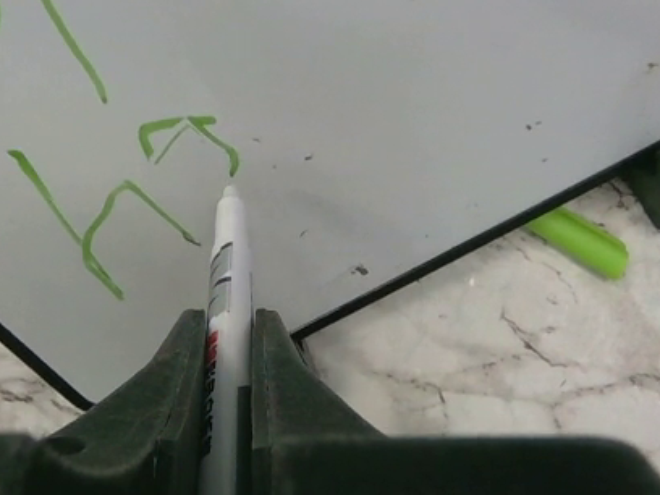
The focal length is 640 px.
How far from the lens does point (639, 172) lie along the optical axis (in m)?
0.24

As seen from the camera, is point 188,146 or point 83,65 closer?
point 83,65

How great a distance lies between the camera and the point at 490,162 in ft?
0.74

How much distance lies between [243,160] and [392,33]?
5.9 centimetres

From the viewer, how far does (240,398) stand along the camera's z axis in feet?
0.35

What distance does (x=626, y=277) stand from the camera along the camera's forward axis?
0.824ft

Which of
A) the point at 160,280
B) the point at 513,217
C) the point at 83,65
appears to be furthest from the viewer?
the point at 513,217

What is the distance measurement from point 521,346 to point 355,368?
0.07 metres

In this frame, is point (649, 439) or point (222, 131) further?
point (649, 439)

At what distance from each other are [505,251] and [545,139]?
0.05 m

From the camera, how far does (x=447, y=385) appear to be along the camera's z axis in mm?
255

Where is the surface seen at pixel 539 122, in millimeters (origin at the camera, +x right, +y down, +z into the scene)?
(69, -42, 220)

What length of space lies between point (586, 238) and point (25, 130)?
200mm

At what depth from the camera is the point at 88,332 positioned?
0.726 ft

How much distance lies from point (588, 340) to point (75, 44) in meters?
0.21

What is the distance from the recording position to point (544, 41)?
203mm

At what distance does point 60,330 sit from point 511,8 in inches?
7.17

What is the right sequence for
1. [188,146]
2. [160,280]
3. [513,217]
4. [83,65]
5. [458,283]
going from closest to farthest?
[83,65]
[188,146]
[160,280]
[513,217]
[458,283]

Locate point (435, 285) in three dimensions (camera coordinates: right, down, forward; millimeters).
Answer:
(42, 15, 262)

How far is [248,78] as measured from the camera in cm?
18.4

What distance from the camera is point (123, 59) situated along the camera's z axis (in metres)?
0.17

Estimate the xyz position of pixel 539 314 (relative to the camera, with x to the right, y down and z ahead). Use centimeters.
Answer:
(8.0, 2.6, 25.4)

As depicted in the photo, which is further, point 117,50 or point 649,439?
point 649,439
